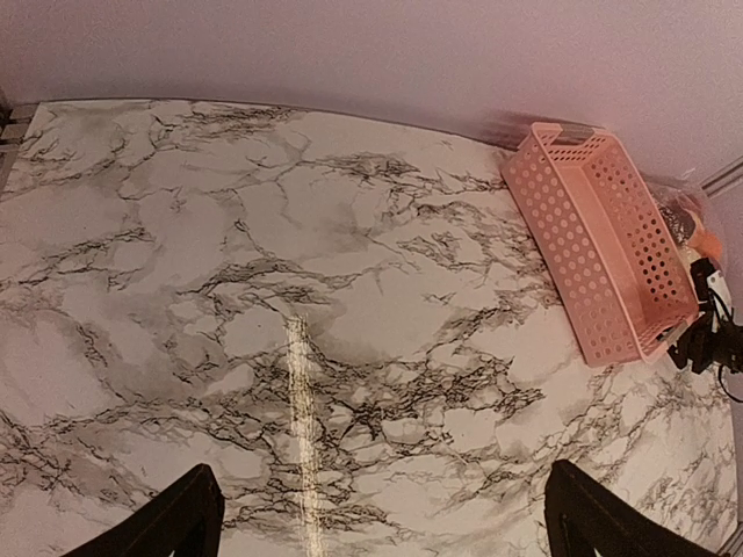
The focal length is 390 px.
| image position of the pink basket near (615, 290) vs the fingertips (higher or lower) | higher |
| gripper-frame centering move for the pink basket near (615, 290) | right: 250 mm, down: 69 mm |
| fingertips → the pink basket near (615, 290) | 372 mm |
